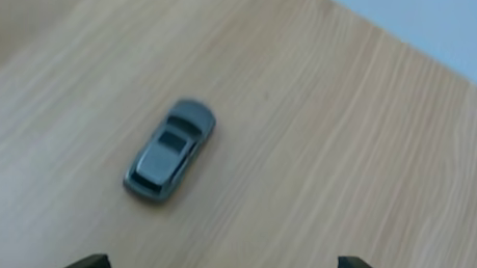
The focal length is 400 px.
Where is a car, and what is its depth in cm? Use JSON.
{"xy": [158, 168], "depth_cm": 20.7}
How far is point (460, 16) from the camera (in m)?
0.29
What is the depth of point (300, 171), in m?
0.25
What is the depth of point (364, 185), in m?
0.26
